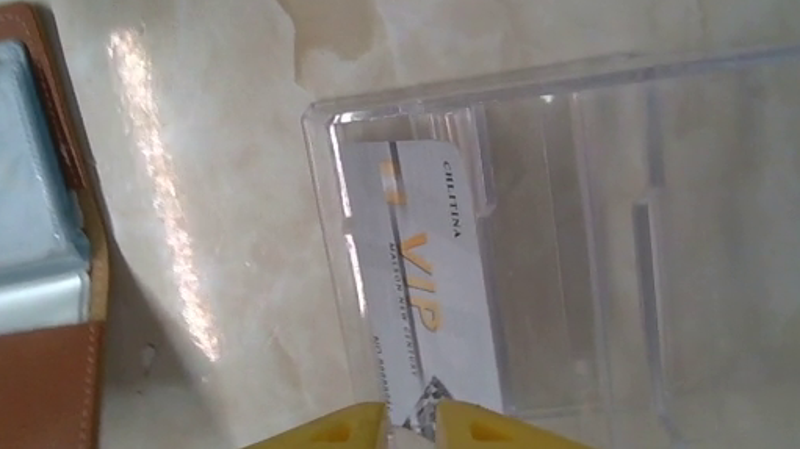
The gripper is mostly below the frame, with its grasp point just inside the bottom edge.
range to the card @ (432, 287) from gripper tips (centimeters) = 6.3
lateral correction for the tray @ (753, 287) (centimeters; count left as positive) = -10.1
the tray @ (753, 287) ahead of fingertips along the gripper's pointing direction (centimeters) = 8.2
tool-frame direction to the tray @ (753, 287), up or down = down
